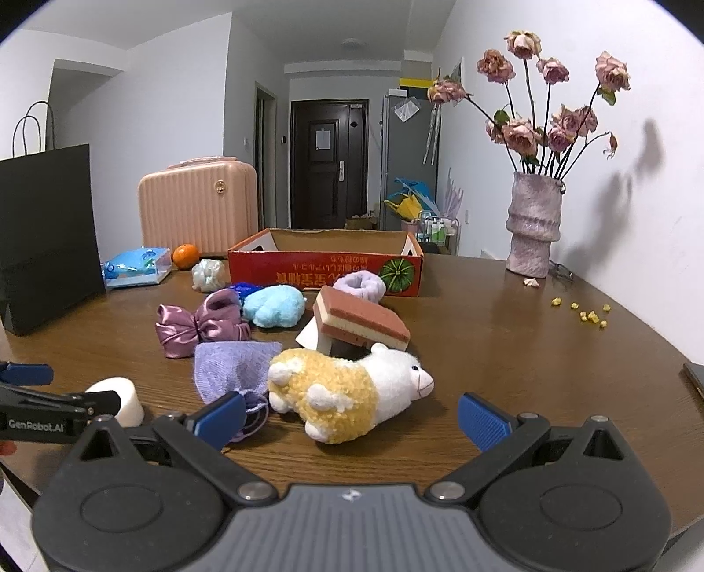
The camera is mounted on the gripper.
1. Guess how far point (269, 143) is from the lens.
375.3 cm.
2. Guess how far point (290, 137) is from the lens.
438.6 cm.
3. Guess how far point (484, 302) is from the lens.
52.7 cm.
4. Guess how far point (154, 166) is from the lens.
256.8 cm.
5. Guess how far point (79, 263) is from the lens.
49.4 cm.
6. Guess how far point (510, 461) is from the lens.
6.5 cm.
